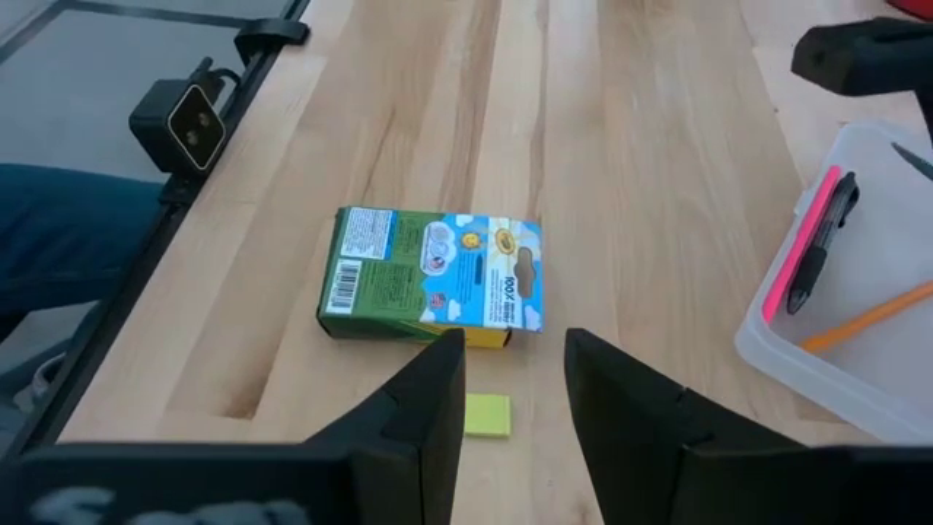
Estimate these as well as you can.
In a 1x2 grid whose cells are indexed by decreasing x, which cell contains the black pen located at x=843, y=199, column 0 or column 1? column 0
To crop the black pen located at x=843, y=199 out of this picture while leaving the small yellow eraser located at x=487, y=423 in, which edge, left or right, should the crop come from? right
